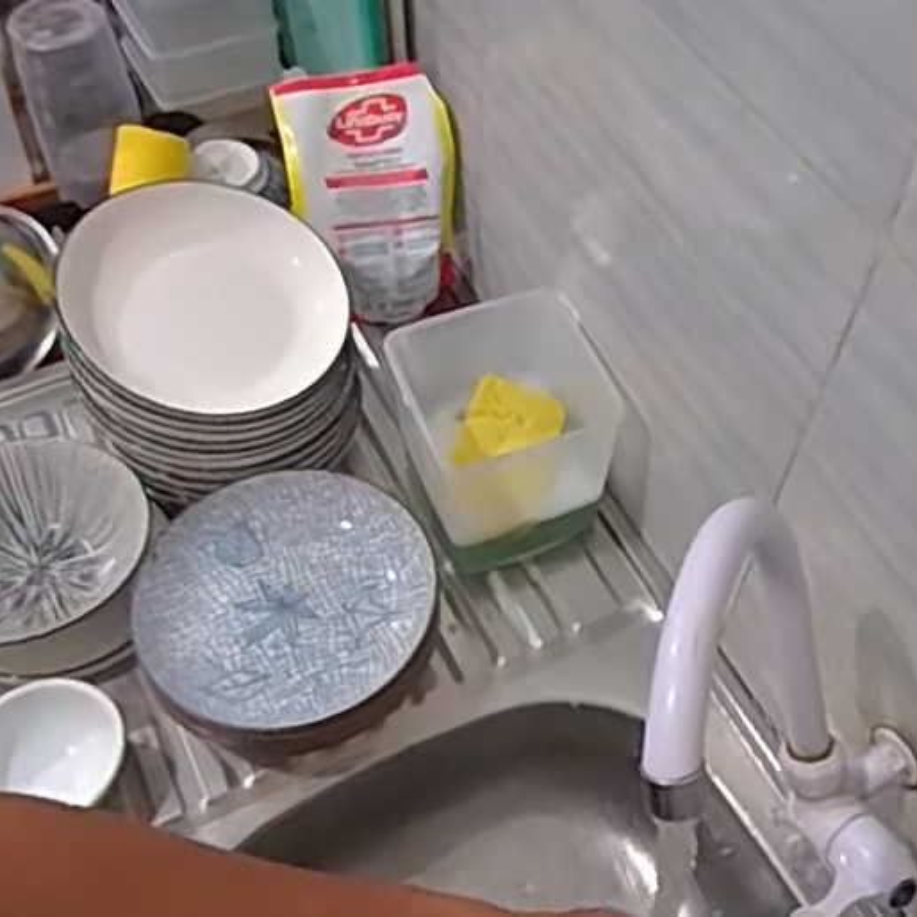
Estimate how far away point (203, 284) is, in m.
0.763
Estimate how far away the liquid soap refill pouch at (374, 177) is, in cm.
92.2
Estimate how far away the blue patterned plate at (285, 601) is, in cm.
74.6
